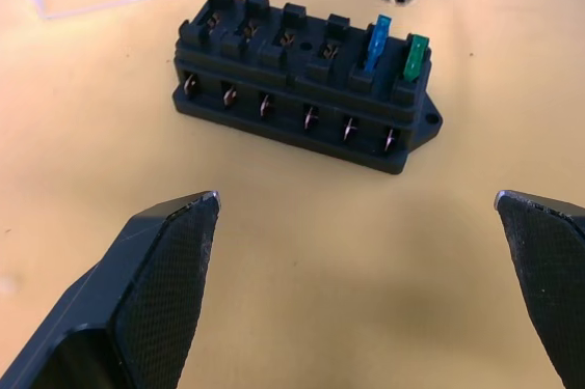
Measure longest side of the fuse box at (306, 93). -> 4.0 inches
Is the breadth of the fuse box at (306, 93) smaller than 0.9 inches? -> No
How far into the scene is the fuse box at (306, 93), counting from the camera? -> 5.9 inches
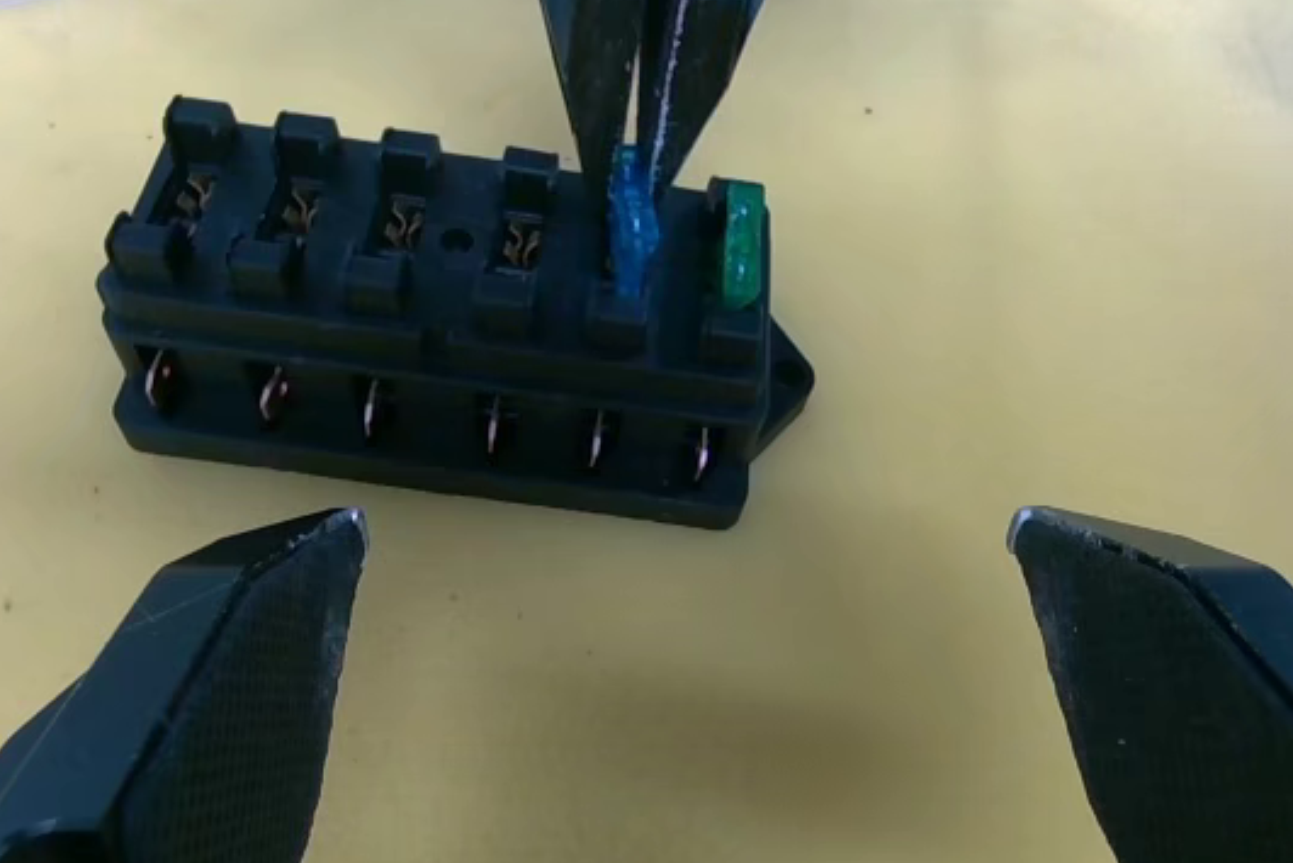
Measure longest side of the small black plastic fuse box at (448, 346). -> 3.9 inches
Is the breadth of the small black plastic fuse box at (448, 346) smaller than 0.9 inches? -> No
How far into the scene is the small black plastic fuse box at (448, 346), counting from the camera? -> 4.8 inches
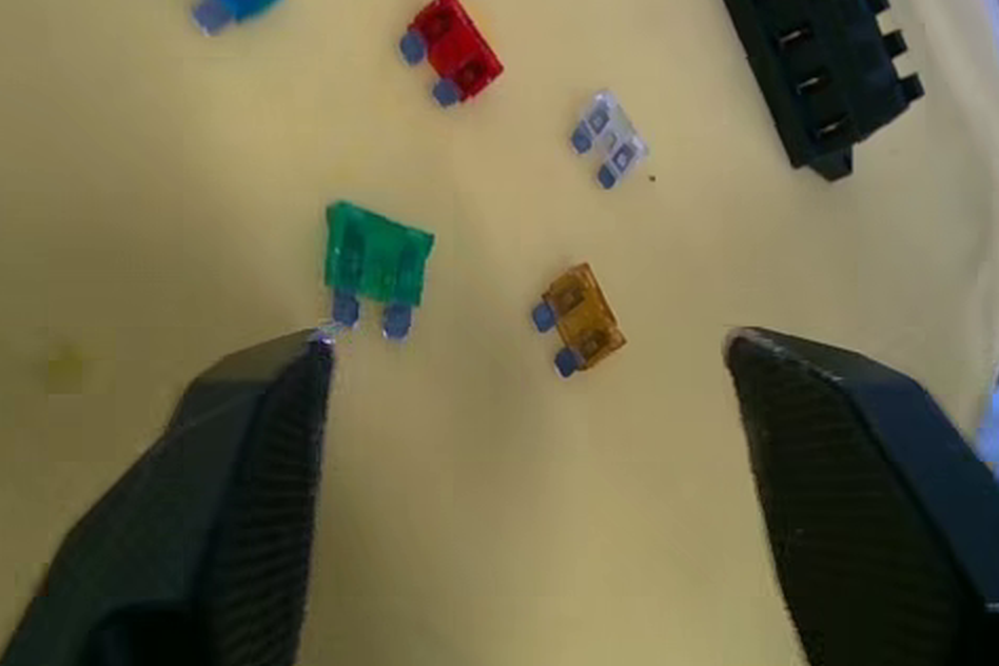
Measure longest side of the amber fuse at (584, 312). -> 0.7 inches
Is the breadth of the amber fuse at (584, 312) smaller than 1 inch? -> Yes
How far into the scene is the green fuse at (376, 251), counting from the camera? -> 5.0 inches
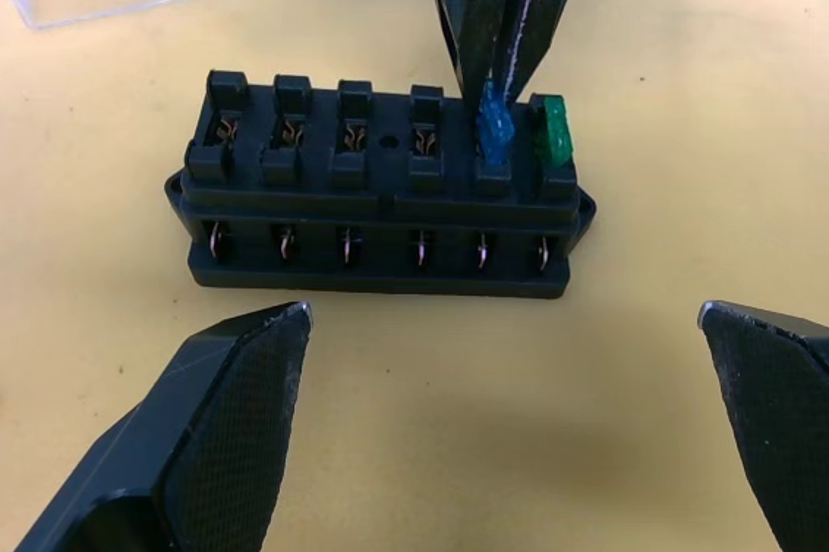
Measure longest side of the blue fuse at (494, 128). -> 0.8 inches
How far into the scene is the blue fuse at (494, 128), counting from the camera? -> 4.9 inches
